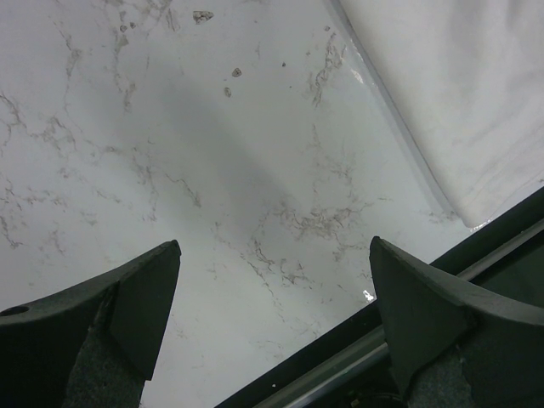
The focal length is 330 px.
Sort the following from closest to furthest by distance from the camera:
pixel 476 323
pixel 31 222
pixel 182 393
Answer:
pixel 476 323 → pixel 31 222 → pixel 182 393

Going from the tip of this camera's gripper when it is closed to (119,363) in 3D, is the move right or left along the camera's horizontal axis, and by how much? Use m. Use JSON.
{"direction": "left", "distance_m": 0.042}

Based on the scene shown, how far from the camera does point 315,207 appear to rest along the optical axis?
0.221 meters

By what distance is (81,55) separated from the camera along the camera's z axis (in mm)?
184

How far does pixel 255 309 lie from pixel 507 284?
0.620ft

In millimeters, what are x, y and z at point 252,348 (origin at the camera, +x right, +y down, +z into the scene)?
(-19, 111, 257)

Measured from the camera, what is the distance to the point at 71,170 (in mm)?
204

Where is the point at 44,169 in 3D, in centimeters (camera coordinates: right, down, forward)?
(-14.3, -2.2, 20.3)

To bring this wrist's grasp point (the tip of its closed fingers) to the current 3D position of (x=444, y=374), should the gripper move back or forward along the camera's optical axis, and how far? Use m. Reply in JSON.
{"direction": "back", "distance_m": 0.067}

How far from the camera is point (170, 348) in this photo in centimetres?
25.4

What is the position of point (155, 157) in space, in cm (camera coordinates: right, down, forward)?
(-7.5, -2.9, 20.5)

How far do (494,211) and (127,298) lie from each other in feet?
0.720

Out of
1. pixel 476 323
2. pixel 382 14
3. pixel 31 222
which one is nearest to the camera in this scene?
pixel 476 323

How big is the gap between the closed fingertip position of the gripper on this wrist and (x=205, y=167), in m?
0.084

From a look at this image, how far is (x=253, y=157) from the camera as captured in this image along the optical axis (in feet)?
0.681

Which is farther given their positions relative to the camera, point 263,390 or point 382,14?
point 263,390

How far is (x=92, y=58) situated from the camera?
7.25 inches

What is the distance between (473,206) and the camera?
8.45 inches

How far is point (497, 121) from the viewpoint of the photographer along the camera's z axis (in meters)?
0.206

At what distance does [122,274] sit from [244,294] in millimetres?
149

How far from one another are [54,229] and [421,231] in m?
0.247

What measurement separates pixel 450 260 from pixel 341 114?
13.6 cm

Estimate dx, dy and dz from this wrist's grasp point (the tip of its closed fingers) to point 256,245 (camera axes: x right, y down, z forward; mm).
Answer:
(-12, 9, 79)

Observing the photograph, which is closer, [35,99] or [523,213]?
[35,99]

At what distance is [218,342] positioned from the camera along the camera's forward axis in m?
0.254

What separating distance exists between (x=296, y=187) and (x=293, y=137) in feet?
0.106

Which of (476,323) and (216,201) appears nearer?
(476,323)
